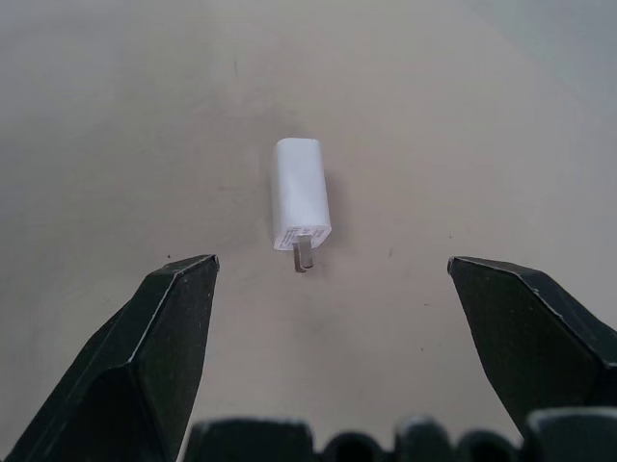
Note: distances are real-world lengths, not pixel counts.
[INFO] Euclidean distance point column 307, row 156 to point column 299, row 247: 4 centimeters
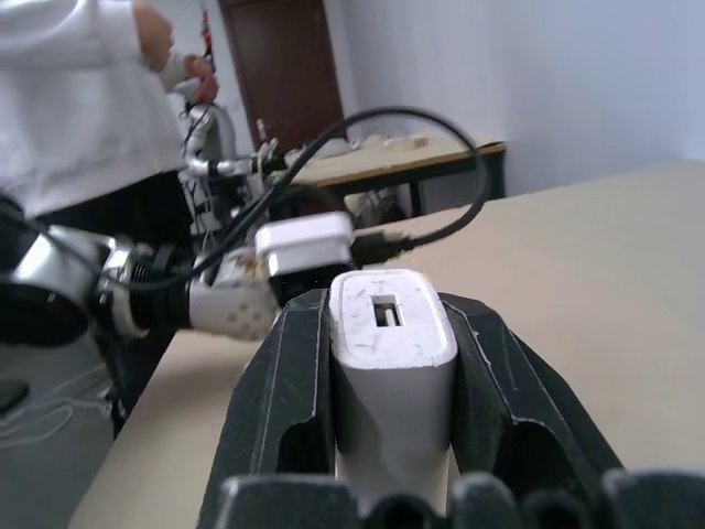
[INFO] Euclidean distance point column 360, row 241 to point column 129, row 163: 90 centimeters
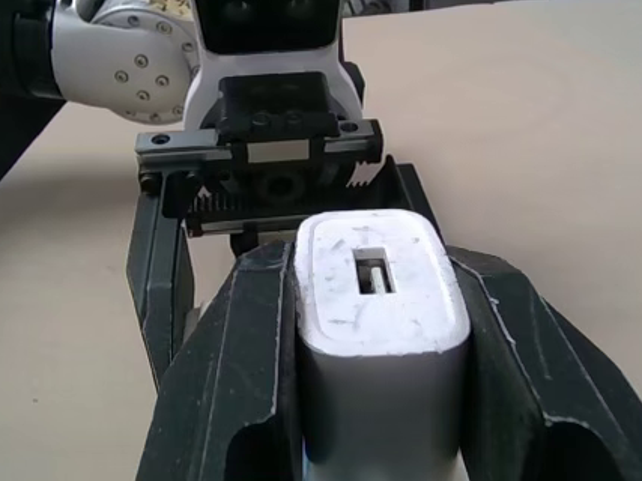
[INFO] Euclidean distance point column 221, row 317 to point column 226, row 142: 11 centimeters
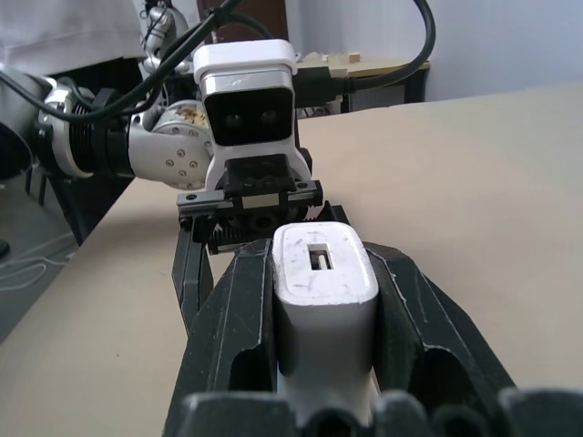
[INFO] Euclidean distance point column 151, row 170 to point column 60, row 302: 12 centimeters
